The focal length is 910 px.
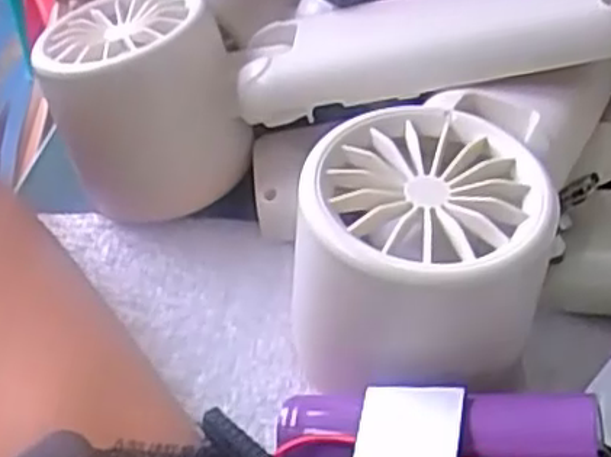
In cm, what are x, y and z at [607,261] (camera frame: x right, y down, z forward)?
(8.0, 0.9, 24.4)

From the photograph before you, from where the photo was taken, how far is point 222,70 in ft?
0.855

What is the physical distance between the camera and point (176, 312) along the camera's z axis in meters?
0.243

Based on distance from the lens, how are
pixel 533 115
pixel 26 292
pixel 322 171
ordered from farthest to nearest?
pixel 533 115
pixel 322 171
pixel 26 292

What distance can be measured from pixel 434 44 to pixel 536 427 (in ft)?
0.354

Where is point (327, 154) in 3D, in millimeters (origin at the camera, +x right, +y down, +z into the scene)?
(5, -16, 199)

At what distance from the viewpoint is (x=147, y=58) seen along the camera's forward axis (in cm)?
24.7

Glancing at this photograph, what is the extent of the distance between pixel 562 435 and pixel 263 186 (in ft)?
0.383

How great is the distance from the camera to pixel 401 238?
193mm

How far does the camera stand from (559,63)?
0.235 m

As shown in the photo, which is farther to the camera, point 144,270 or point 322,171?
point 144,270

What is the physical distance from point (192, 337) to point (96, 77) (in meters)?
0.076

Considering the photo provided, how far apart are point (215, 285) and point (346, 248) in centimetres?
7.6

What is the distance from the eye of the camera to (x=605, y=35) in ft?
0.756

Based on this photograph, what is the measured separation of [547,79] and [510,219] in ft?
0.209

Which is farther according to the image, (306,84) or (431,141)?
(306,84)

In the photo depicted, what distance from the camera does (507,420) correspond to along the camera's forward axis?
184mm

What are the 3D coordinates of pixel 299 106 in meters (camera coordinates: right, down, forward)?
(-0.002, -0.034, 0.249)

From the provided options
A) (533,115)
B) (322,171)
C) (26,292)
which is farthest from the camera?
(533,115)

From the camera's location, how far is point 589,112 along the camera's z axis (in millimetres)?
250

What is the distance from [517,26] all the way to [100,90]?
0.115 m

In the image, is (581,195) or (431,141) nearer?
(431,141)

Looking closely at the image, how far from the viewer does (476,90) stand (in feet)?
0.787
